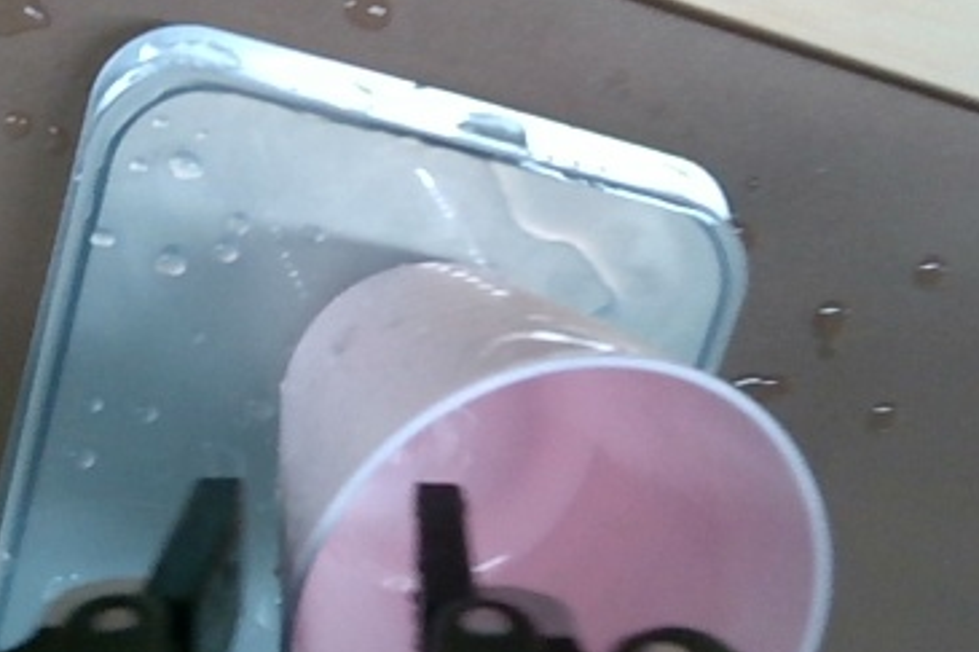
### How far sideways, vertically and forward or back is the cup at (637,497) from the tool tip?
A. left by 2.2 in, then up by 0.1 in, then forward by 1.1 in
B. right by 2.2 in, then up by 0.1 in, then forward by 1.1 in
B.

